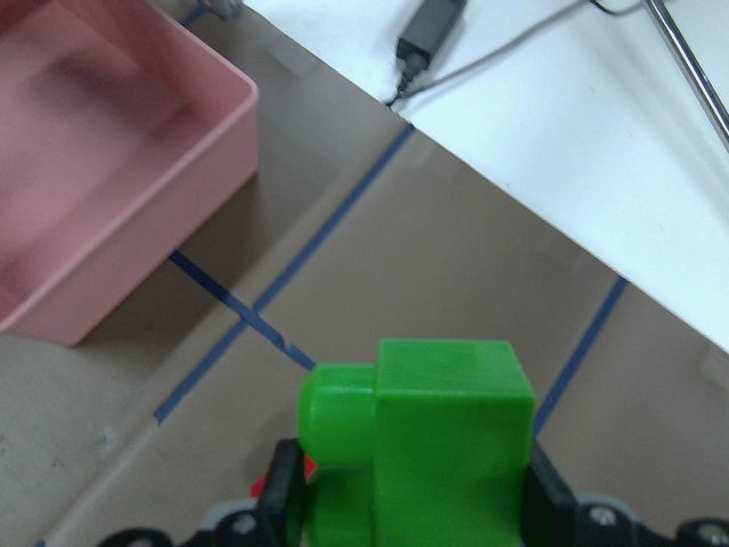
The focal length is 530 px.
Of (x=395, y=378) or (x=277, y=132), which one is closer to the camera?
(x=395, y=378)

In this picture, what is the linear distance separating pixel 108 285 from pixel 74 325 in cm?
3.9

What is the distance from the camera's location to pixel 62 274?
33.1 centimetres

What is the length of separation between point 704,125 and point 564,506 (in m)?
0.575

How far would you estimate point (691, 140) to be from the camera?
0.547 meters

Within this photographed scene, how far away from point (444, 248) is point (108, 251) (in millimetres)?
271

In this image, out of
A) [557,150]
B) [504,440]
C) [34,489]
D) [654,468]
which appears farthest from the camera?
[557,150]

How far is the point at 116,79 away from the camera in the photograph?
0.500 m

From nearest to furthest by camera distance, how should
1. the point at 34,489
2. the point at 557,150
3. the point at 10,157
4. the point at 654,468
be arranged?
1. the point at 34,489
2. the point at 654,468
3. the point at 10,157
4. the point at 557,150

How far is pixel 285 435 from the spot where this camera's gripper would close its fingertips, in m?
0.270

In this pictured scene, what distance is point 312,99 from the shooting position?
51.6cm

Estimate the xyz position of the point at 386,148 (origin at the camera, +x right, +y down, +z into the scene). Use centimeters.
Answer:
(1.9, -11.9, 50.5)

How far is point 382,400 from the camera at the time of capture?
0.126m

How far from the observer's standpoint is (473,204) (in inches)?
19.40

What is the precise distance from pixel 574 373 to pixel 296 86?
1.211 ft

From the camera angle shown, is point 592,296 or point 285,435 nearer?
point 285,435

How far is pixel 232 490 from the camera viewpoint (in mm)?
394

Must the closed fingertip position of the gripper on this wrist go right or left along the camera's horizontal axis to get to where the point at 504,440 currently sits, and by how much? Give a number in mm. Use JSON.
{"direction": "right", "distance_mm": 21}

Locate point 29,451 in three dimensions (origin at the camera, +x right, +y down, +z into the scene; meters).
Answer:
(-0.251, 0.133, 0.392)

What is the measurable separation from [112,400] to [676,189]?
55.0 centimetres

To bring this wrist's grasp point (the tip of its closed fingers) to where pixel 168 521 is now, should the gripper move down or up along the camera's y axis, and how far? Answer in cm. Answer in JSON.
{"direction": "down", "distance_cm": 12.2}

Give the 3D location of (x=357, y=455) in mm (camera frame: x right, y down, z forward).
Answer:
(-3, 47, 136)

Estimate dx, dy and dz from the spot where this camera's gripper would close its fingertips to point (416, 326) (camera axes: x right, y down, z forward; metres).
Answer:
(0.030, -0.013, 0.289)

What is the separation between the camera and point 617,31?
589 mm

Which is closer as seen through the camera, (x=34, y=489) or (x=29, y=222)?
(x=34, y=489)

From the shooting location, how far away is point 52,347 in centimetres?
41.8

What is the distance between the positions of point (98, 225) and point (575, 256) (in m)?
0.421
